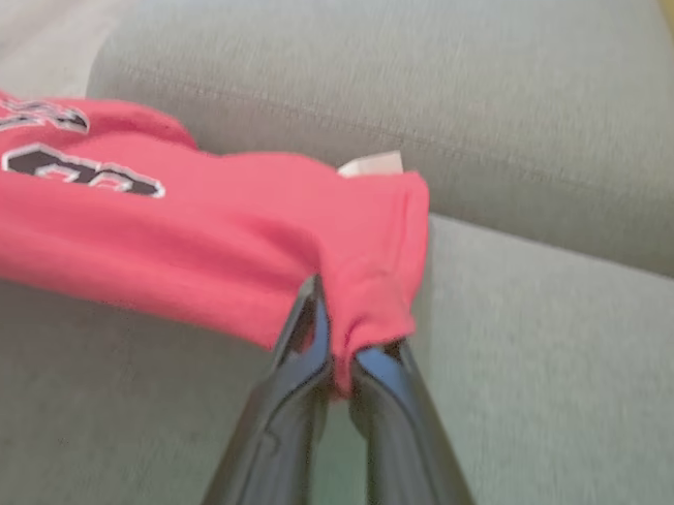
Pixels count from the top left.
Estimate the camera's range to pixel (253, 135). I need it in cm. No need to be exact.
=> 41 centimeters
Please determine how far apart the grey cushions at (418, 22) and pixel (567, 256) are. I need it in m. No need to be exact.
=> 0.27 meters
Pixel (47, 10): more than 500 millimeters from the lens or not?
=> Yes
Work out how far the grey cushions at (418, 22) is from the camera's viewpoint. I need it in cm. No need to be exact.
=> 45 centimeters
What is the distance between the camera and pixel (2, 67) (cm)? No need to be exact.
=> 97 centimeters
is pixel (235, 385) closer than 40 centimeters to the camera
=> Yes
